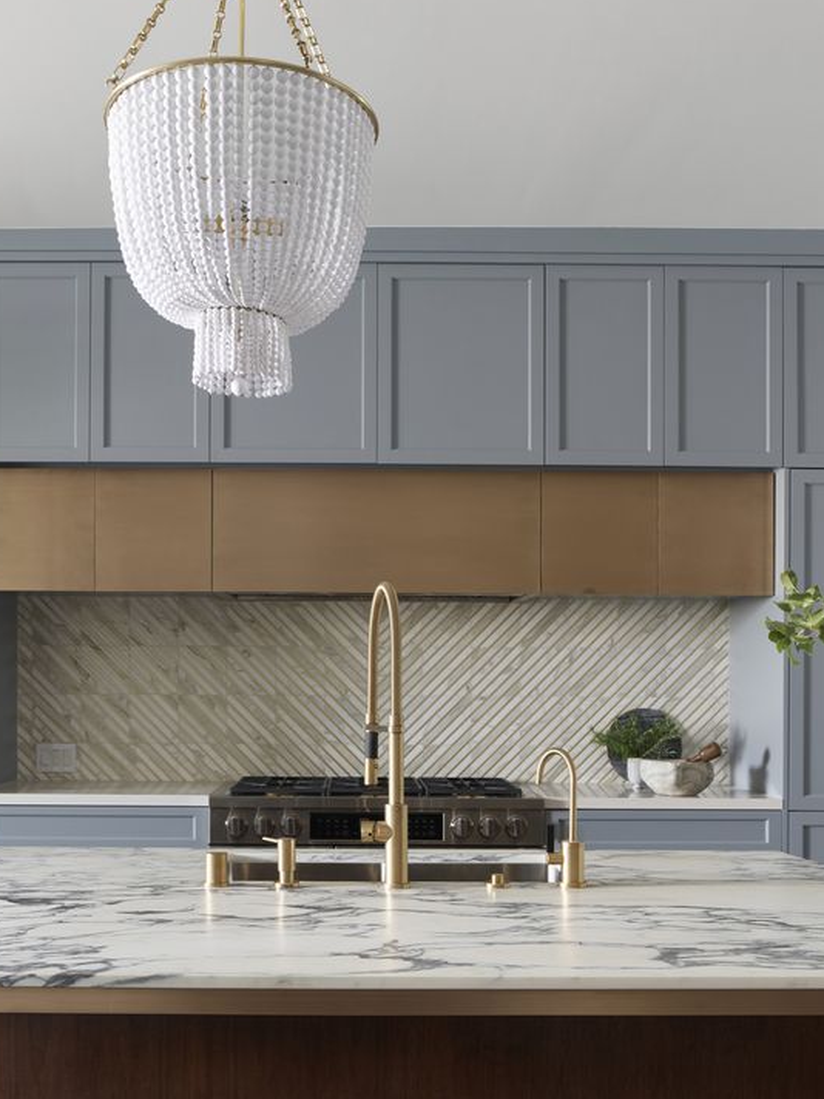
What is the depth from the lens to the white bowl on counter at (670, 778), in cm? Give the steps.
Edge pixels: (627, 776), (713, 777)
Actual span across the line of sight ≈ 29.4 cm
Apparent span = √((713 - 627)² + (777 - 776)²) = 86 px
Focal length ≈ 1230 px
Distance from the camera = focal length × actual span / apparent span = 1230 × 29.4 / 86 = 420.5 cm
